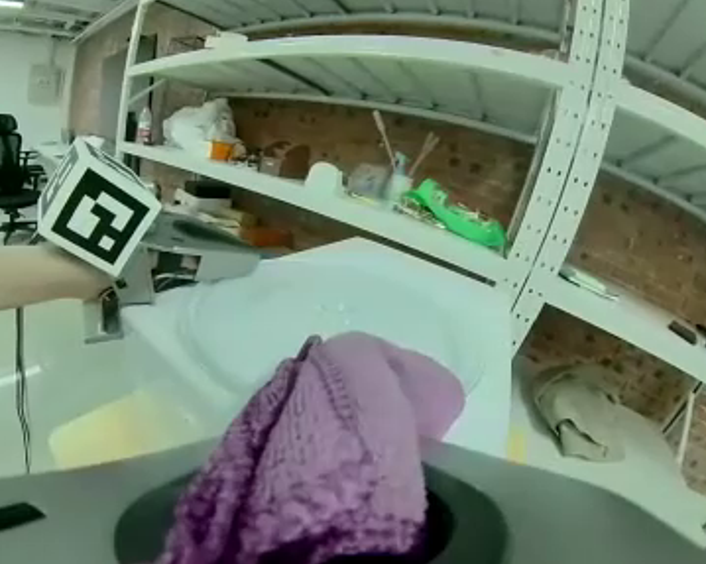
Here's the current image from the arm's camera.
<question>Which sits in front relative to the camera, the plate @ (272, 315) or the spot at pixel (386, 197)?</question>
<answer>the plate @ (272, 315)</answer>
<question>Let me know the depth of the spot at pixel (256, 356).</question>
<answer>19.2 cm</answer>
<question>So how far away from us is the spot at pixel (301, 173) in this picture?</question>
<answer>101.4 cm</answer>
<question>Need depth of the spot at pixel (386, 16) from the camera.</question>
<answer>108.5 cm</answer>
